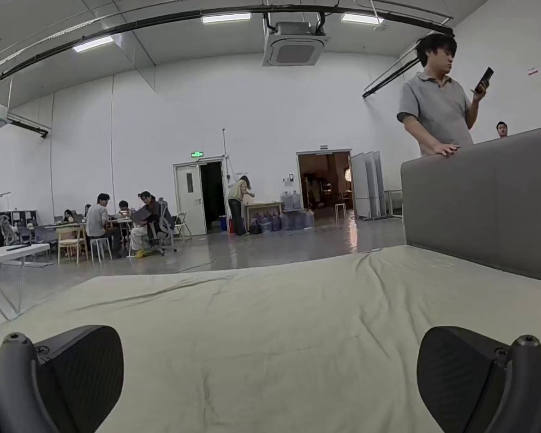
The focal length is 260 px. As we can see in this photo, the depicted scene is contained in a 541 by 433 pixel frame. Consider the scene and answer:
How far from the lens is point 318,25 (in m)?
3.385

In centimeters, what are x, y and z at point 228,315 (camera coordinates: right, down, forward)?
(-14.0, 33.4, 83.5)

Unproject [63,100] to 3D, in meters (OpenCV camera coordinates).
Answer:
(-7.028, -3.822, 6.486)

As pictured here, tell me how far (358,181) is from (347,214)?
1431mm

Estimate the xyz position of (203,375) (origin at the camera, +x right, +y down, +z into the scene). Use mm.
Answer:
(-147, 358, 511)

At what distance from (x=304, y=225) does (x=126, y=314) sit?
5.992 meters

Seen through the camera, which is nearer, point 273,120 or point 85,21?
point 85,21

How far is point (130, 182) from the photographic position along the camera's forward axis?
274.14 inches

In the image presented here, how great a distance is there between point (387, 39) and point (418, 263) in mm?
8387

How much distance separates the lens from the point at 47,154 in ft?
21.498

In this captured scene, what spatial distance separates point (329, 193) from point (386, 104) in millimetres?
3578

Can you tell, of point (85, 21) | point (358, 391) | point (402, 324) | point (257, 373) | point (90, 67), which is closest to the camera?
point (358, 391)

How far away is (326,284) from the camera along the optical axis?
3.425ft

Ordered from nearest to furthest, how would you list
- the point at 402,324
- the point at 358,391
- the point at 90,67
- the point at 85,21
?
the point at 358,391 < the point at 402,324 < the point at 85,21 < the point at 90,67

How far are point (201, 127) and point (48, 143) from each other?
5.522 meters

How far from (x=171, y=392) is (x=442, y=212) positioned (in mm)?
1309

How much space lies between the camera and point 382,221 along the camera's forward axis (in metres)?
6.307

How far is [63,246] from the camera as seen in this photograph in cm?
418.9

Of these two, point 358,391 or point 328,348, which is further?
point 328,348

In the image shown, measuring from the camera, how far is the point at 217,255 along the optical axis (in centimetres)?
440.0

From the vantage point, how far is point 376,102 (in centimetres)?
758.4

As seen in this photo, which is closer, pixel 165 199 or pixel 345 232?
pixel 345 232

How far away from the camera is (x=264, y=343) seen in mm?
645
